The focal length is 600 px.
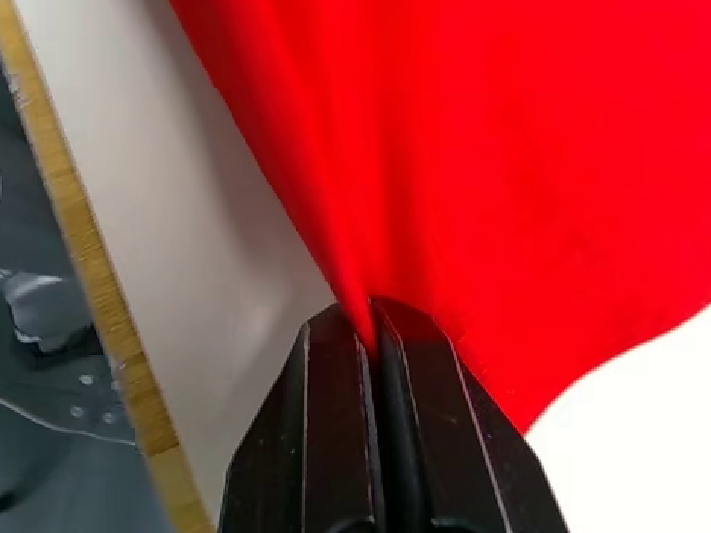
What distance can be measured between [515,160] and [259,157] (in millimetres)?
48

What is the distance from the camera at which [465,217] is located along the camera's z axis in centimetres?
10.8

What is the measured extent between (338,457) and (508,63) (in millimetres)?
86

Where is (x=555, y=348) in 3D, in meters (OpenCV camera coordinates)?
(0.036, 0.015, 0.111)

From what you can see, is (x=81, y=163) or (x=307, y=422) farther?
(x=81, y=163)

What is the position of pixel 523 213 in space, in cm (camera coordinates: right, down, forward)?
(3.1, -1.0, 11.2)

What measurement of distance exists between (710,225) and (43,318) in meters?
0.557

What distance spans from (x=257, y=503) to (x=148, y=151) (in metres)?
0.072

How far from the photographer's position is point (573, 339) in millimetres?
111

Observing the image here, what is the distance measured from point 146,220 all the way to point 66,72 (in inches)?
1.33

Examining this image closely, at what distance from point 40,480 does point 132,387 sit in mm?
740

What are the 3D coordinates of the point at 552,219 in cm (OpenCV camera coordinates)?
(3.6, -0.9, 11.3)

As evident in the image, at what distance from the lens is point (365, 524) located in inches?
2.27

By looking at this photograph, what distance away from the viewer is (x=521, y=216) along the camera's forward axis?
4.39 inches

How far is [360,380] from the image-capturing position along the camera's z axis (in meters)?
0.071

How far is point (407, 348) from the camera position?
0.074 metres

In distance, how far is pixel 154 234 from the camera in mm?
105

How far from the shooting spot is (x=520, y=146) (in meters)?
0.113

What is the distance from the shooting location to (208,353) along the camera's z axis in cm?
10.4
